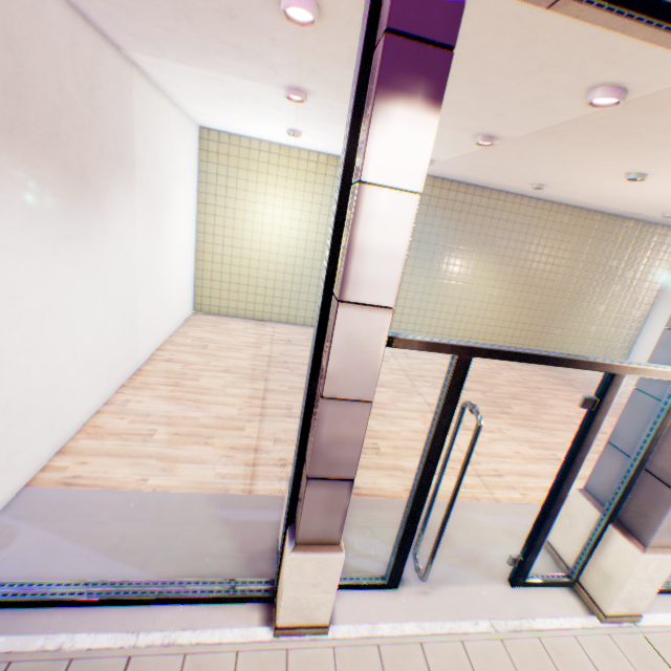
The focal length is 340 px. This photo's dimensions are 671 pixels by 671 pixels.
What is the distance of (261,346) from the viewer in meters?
7.62

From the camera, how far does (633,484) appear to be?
289 cm

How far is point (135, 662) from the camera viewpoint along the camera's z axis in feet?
7.25

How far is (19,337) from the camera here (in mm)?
2984

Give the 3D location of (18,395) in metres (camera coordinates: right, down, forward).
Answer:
(-2.89, 0.55, 3.05)

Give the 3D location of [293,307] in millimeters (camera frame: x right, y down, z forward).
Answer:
(-1178, -771, 9305)

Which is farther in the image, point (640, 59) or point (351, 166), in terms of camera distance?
point (640, 59)

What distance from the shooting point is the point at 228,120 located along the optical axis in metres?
6.44

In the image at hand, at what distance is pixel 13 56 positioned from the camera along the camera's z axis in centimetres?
258

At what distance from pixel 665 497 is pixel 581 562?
104cm

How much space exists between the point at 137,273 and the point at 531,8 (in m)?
5.47

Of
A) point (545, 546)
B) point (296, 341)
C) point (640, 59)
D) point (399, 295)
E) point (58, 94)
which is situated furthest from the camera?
point (399, 295)

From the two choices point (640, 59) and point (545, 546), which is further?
point (545, 546)

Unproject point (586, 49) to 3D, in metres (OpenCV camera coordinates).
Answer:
(1.82, -2.07, 2.43)

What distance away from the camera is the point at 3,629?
2.25 metres

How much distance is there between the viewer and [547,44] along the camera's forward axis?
245cm

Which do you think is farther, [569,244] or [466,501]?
[569,244]

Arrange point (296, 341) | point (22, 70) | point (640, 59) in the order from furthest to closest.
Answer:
point (296, 341), point (22, 70), point (640, 59)

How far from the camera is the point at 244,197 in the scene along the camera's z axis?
8.22 meters

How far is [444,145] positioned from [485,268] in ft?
16.3

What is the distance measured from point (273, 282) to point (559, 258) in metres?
8.30

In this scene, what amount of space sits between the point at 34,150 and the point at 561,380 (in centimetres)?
1088

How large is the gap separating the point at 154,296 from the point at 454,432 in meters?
5.65
